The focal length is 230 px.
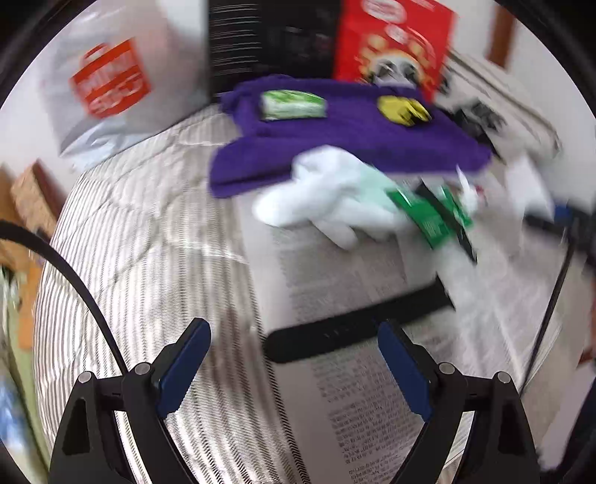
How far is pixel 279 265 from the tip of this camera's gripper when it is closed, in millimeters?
38

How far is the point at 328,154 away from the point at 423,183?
0.10 meters

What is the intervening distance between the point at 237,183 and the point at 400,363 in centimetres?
16.9

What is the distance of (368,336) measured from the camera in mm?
129

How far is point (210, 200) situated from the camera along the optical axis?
0.18m

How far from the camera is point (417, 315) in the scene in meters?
0.14

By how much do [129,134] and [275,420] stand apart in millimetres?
358

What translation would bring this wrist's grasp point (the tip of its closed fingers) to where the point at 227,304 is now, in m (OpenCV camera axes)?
(-0.042, -0.006, 0.006)

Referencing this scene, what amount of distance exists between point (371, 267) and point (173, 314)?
0.14 meters

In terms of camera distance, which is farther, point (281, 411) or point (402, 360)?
point (281, 411)

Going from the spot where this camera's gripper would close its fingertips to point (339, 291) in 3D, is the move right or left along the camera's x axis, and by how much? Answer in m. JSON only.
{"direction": "right", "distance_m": 0.030}

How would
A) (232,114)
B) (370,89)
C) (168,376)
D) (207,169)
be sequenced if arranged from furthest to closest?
(370,89), (232,114), (207,169), (168,376)

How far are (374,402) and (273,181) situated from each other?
0.18 m

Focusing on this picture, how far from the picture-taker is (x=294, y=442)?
0.10 metres

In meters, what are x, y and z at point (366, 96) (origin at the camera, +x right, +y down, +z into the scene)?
(0.125, -0.279, 0.308)

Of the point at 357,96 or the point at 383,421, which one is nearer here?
the point at 383,421

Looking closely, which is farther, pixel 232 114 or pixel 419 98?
pixel 419 98

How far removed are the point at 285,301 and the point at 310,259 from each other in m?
0.03

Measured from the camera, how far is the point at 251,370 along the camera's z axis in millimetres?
117

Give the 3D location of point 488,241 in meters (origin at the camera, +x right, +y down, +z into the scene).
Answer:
(0.206, -0.018, 0.177)

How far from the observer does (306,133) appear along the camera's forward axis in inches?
9.33

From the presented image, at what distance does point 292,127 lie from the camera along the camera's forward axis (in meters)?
0.24

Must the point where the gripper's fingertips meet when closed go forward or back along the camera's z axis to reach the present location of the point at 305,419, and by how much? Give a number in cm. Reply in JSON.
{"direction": "back", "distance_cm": 2.8}

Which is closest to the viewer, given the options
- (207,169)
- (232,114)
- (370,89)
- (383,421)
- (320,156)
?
(383,421)

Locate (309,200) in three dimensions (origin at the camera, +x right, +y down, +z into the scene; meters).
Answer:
(0.010, -0.036, 0.139)

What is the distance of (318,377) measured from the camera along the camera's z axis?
0.380 ft

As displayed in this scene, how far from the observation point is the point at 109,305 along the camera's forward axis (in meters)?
0.13
